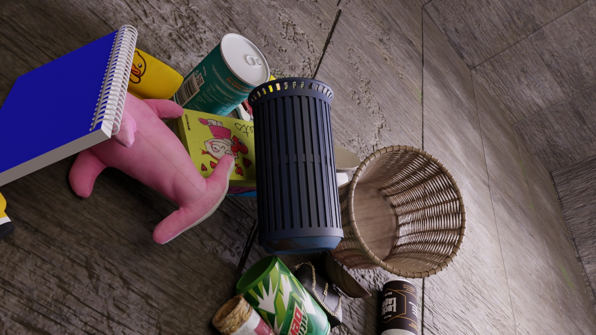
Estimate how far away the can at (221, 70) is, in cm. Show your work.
Endpoints: (248, 39), (184, 108)
Physical size ≈ 16.2 cm
Size in pixels = √((248 − 184)² + (108 − 39)²) = 94 px
Focal length ≈ 430 px
Depth = focal length × physical size ÷ size in pixels = 430 × 16.2 ÷ 94 = 74.1 cm
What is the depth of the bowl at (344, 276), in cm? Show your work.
Endpoints: (323, 253), (368, 297)
Physical size ≈ 11.6 cm
Size in pixels = √((368 − 323)² + (297 − 253)²) = 63 px
Depth = focal length × physical size ÷ size in pixels = 430 × 11.6 ÷ 63 = 79.2 cm
